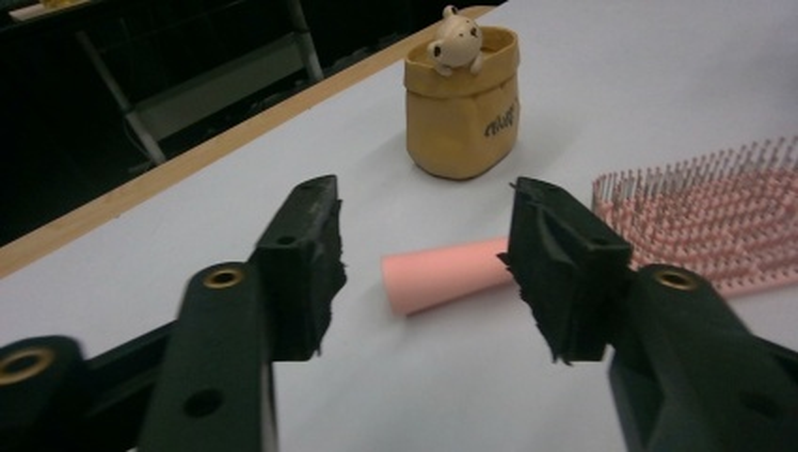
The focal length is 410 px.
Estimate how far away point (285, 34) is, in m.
1.713
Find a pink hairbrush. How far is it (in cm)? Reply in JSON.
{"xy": [702, 211], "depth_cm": 22.3}
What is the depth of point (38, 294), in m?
0.270
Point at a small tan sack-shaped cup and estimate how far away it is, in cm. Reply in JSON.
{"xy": [463, 108], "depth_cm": 25.0}
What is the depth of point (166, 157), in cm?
153.2
